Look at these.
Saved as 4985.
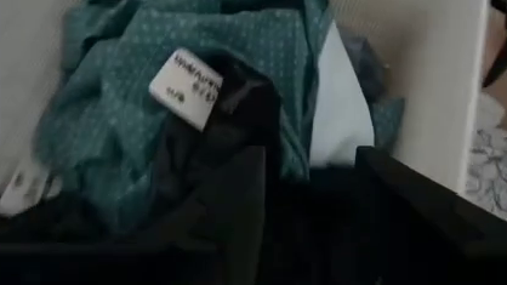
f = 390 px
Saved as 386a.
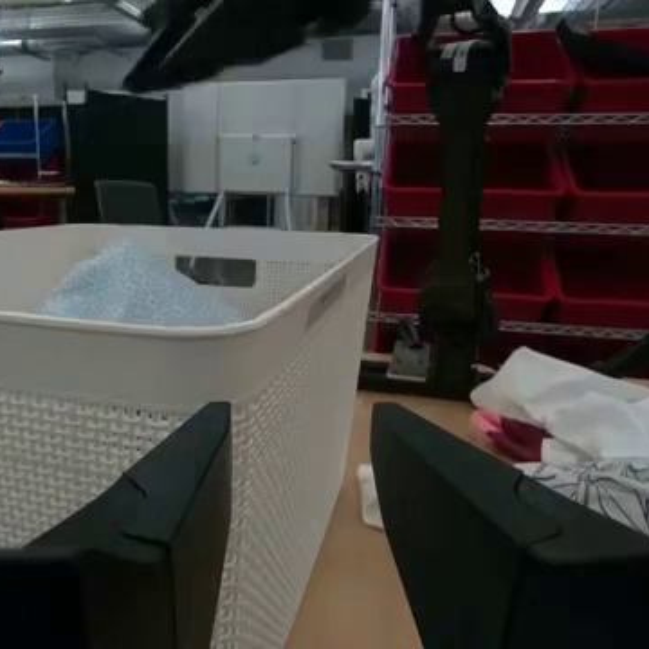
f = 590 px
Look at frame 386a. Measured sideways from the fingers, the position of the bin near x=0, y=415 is 3.6 inches to the left.
